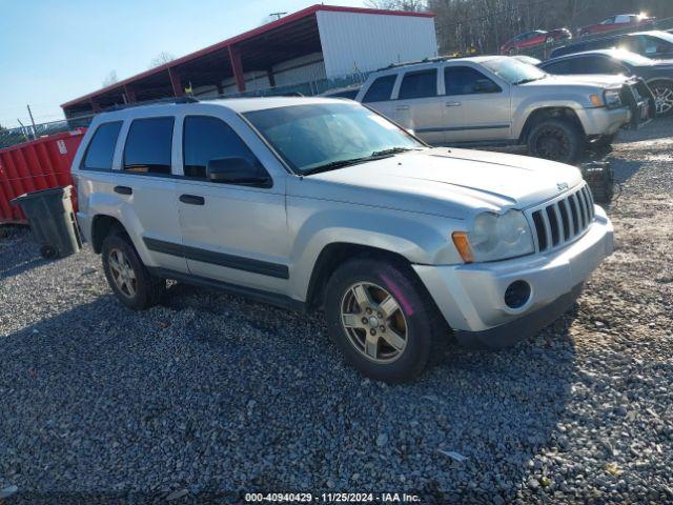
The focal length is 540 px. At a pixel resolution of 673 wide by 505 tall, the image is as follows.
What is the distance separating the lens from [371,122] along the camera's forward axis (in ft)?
15.0

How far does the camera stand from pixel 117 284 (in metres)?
5.34

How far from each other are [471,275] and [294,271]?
1.26 m

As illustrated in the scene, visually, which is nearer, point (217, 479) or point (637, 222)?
point (217, 479)

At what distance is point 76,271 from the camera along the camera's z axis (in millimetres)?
7367

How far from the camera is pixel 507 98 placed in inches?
345

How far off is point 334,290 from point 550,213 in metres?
1.38

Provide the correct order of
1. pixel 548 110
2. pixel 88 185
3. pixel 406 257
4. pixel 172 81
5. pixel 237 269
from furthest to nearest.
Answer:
pixel 172 81
pixel 548 110
pixel 88 185
pixel 237 269
pixel 406 257

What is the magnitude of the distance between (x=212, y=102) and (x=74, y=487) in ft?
9.54

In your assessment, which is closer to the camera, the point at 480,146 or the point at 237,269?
the point at 237,269

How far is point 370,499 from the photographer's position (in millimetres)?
2510

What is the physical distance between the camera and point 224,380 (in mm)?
3717

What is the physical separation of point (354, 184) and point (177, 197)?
169 cm

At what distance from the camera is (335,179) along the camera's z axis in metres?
3.43

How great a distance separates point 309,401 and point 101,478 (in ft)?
4.03

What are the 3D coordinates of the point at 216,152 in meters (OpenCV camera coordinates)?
(-0.92, -0.76, 4.08)

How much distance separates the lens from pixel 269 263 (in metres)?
3.74

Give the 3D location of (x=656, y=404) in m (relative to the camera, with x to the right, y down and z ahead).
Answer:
(1.70, 0.81, 2.85)

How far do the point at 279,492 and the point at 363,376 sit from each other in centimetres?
106

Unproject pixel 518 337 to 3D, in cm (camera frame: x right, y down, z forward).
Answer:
(103, 48, 303)

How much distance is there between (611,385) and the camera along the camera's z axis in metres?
3.05

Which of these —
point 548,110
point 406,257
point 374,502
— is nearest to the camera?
point 374,502

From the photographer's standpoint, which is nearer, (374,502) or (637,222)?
(374,502)
